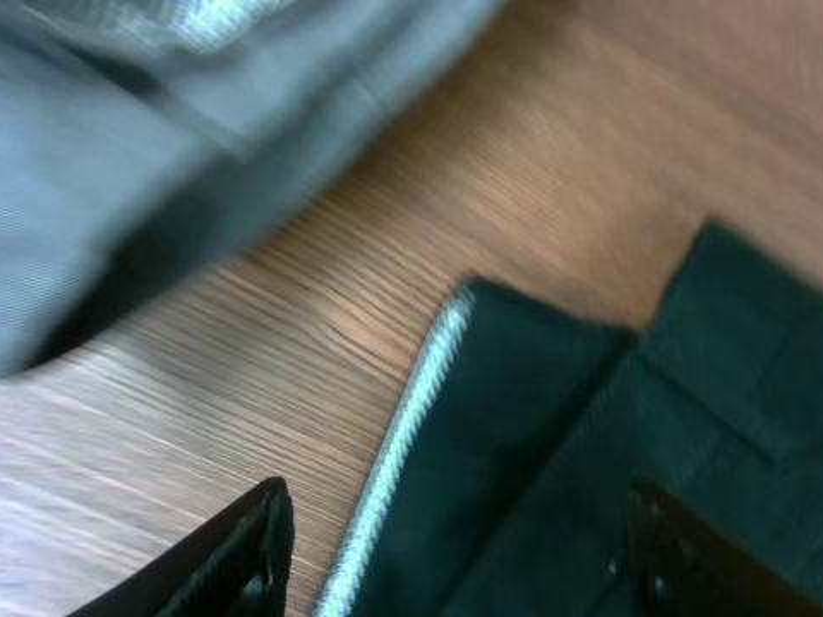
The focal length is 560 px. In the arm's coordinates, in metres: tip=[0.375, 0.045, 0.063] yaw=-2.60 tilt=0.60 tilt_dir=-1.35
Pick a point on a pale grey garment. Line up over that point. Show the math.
Pale grey garment: pixel (107, 173)
Spot straight below the gripper: (409, 448)
Gap right in the picture ≈ -0.058 m
Gap up in the picture ≈ 0.053 m
Picture right, in the arm's axes = (cos(yaw), sin(yaw)) = (cos(-2.60), sin(-2.60)) = (-0.857, -0.516)
Picture up, in the arm's axes = (-sin(yaw), cos(yaw)) = (0.516, -0.857)
Move = gap right * picture right + gap up * picture up = -0.058 * (-0.857, -0.516) + 0.053 * (0.516, -0.857) = (0.077, -0.015) m
New position = tip + move = (0.375, 0.045) + (0.077, -0.015) = (0.452, 0.030) m
Length of the move = sqrt(0.077^2 + (-0.015)^2) = 0.078 m
Lined up already (within 0.02 m)? 0.078 >= 0.02, so no
